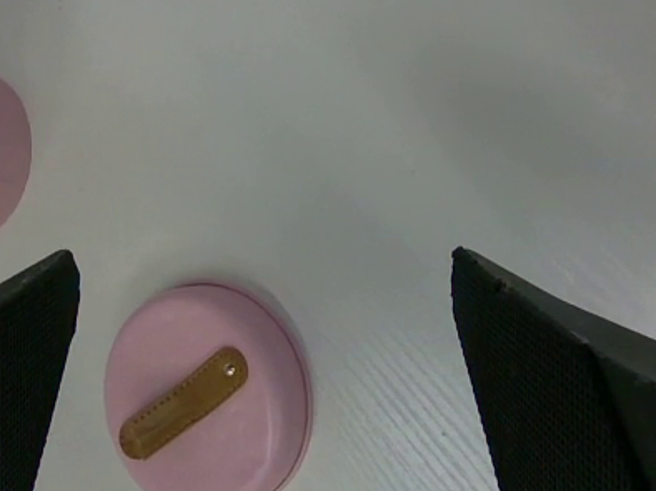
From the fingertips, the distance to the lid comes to six inches.
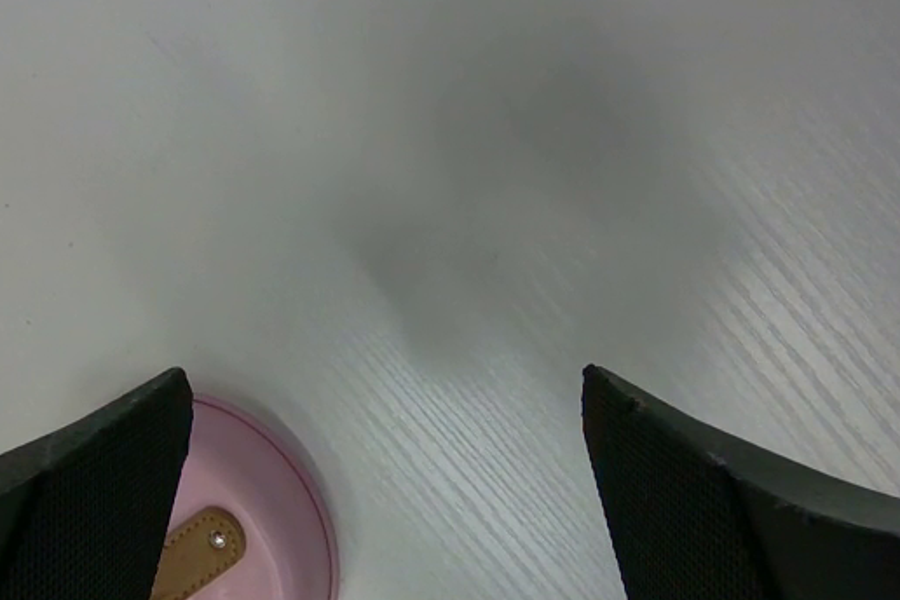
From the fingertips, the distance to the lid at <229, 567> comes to four inches.
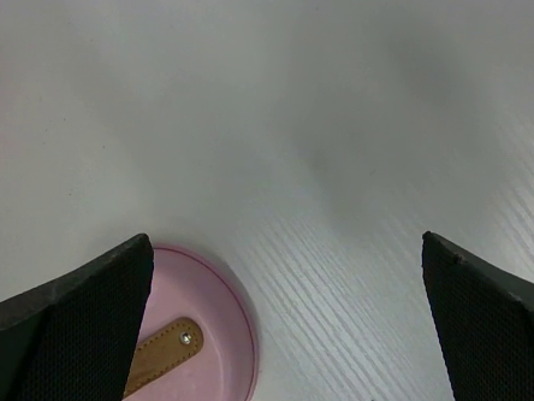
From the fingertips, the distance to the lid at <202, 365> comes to four inches.
